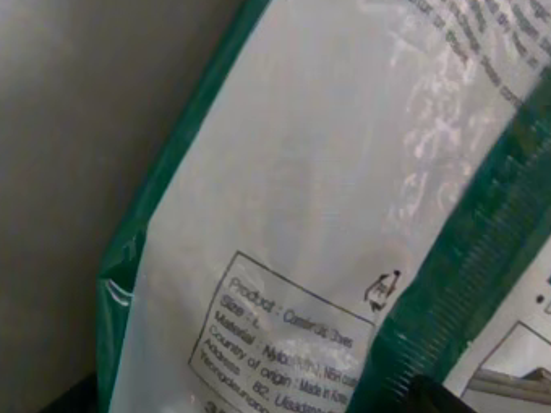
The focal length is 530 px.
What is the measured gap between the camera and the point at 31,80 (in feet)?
0.239

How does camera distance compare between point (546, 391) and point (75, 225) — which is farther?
point (546, 391)

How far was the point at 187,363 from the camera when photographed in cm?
8.4

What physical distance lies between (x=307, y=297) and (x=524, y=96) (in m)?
0.052

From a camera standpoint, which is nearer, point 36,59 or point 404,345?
point 36,59

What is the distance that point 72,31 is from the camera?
0.073 meters

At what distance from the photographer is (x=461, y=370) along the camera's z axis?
4.01 inches

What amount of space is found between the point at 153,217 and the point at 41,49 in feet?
0.093

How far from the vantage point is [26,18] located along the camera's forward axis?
0.071 metres

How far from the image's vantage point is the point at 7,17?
0.230 ft

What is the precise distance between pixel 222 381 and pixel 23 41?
5.9 cm

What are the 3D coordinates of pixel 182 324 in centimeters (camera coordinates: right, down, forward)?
(-1.5, 1.9, 8.2)

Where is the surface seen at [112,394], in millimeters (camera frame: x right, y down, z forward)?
(-26, 29, 81)

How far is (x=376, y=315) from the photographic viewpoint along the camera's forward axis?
9.0 centimetres

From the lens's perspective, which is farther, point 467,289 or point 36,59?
point 467,289

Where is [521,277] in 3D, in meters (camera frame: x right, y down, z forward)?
(0.047, 0.014, 0.103)

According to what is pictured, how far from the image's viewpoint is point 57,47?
73mm

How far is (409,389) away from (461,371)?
0.016 meters

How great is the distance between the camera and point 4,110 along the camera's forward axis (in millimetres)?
73

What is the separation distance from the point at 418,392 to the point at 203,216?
0.046m
